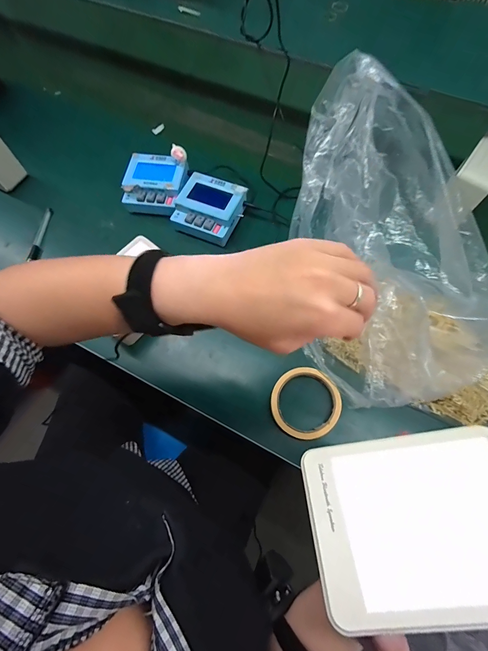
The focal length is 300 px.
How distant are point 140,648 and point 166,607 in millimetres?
21

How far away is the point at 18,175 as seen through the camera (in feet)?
1.871

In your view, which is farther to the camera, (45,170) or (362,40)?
(362,40)

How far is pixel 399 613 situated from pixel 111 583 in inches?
6.34

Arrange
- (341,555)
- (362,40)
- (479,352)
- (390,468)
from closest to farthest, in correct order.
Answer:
(341,555), (390,468), (479,352), (362,40)

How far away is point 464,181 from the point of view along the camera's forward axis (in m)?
0.446

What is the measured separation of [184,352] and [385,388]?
278 mm

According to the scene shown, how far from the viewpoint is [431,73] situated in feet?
2.647

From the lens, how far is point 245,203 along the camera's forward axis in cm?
52.5

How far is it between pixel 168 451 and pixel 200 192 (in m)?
0.516

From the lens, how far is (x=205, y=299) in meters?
0.205

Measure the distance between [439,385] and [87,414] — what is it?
0.630m

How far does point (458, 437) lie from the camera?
214 millimetres

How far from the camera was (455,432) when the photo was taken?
0.715 feet

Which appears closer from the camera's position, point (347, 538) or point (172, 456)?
point (347, 538)

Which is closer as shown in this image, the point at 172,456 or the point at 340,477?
the point at 340,477

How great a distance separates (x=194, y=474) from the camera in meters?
0.639

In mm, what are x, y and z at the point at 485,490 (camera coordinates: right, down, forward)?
(157, 107, 195)

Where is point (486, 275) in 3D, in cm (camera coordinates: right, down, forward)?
(25.1, -5.2, 31.1)

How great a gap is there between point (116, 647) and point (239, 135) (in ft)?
2.653

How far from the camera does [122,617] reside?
0.538 feet

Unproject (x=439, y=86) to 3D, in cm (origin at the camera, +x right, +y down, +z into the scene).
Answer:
(52.5, -64.0, 80.7)

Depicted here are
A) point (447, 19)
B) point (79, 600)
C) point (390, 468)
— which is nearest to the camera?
point (79, 600)
